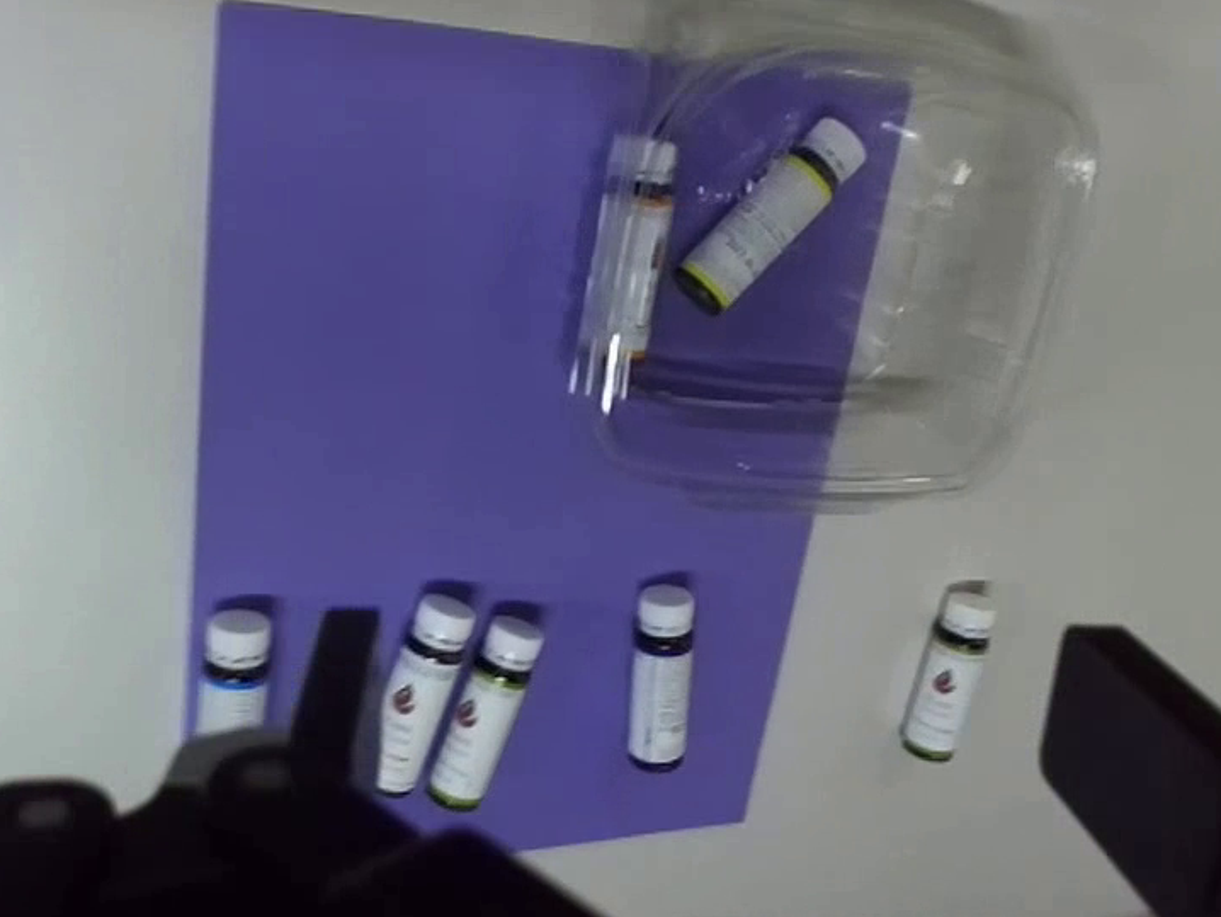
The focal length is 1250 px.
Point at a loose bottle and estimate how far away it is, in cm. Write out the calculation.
Position in the image: (944, 688)
Endpoints: (921, 759), (978, 581)
Size in the image = √((978 - 921)² + (759 - 581)²) = 187 px
True size ≈ 9.0 cm
Distance = focal length × true size / size in the image = 1250 × 9.0 / 187 = 60.2 cm
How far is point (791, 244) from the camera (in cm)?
48.1
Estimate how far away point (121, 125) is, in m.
0.386
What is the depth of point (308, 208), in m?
0.416
